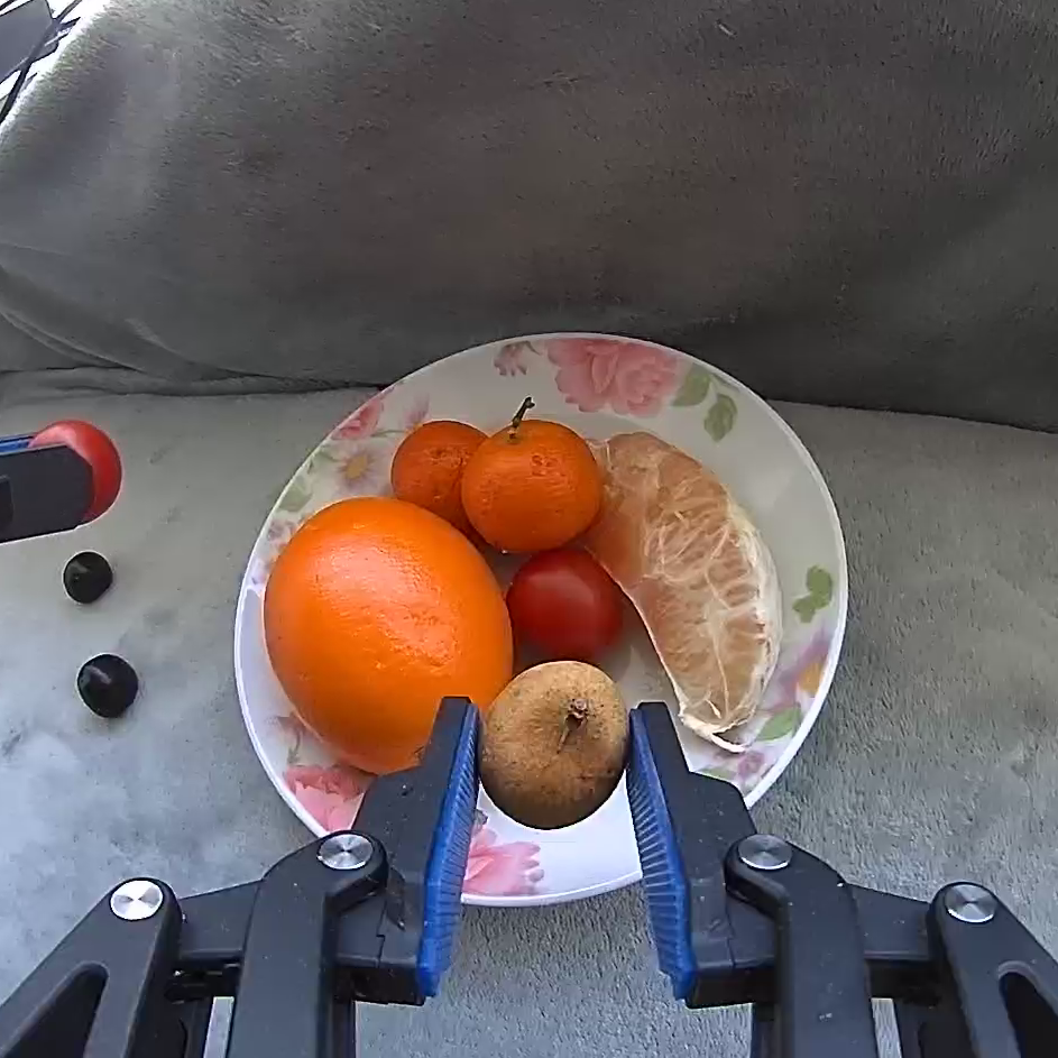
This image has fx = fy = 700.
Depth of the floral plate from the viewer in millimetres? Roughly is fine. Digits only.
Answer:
179
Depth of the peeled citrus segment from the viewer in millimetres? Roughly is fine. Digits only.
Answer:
167
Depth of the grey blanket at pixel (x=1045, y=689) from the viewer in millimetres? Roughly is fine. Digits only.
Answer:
162
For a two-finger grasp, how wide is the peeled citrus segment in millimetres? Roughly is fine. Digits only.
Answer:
37
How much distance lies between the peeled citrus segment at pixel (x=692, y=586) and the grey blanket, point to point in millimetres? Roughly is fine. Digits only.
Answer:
116
